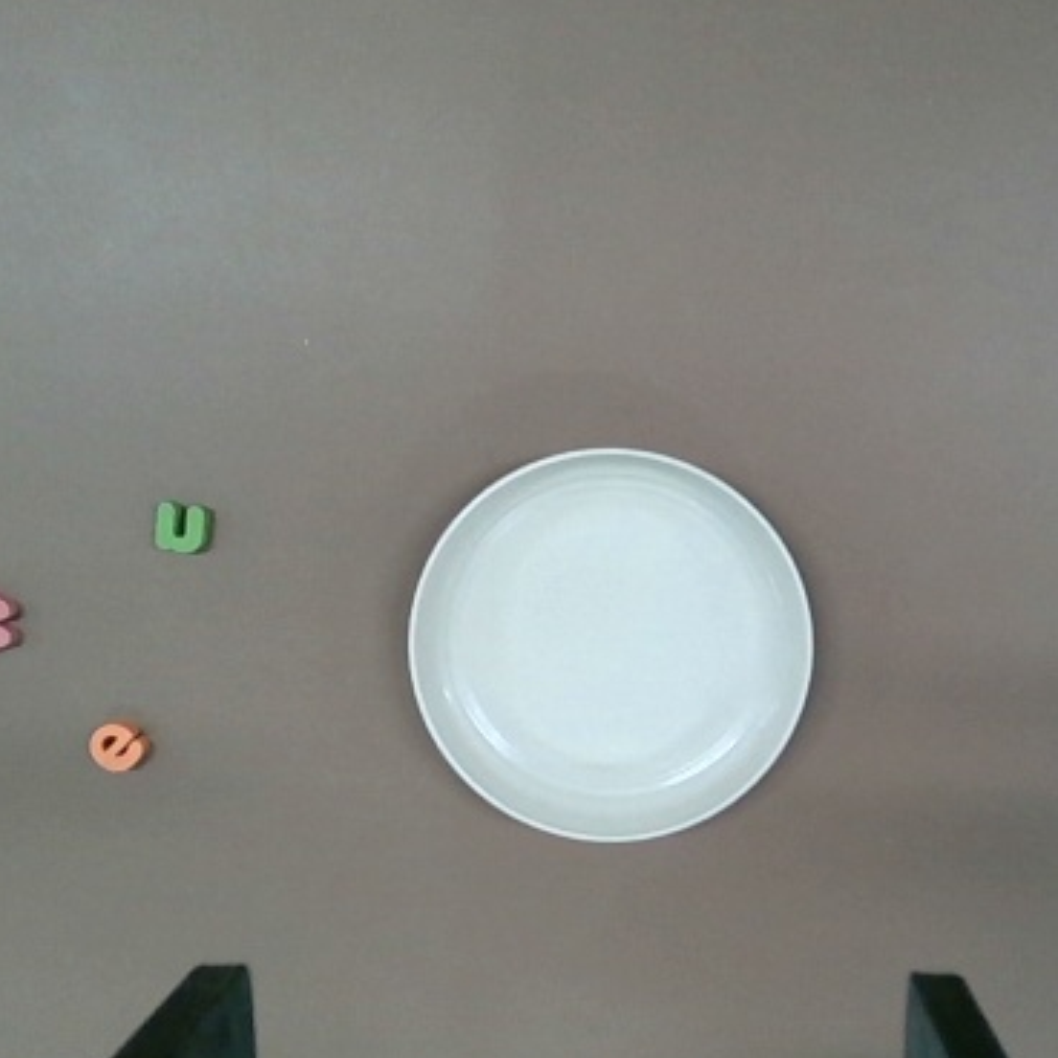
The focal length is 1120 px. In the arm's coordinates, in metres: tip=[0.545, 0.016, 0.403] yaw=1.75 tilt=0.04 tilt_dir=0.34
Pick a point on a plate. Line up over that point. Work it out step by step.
Plate: pixel (613, 633)
Where the gripper would land: (627, 587)
Offset right in the picture ≈ -0.007 m
Offset up in the picture ≈ -0.024 m
Picture right, in the arm's axes = (cos(yaw), sin(yaw)) = (cos(1.75), sin(1.75)) = (-0.178, 0.984)
Picture up, in the arm's axes = (-sin(yaw), cos(yaw)) = (-0.984, -0.178)
Move = offset right × picture right + offset up × picture up = -0.007 × (-0.178, 0.984) + (-0.024) × (-0.984, -0.178) = (0.025, -0.003) m
Target = tip + move = (0.545, 0.016) + (0.025, -0.003) = (0.570, 0.013) m
Length of the move = √(0.025² + (-0.003)²) = 0.025 m
Already lined up (within 0.02 m)? 0.025 ≥ 0.02, so no
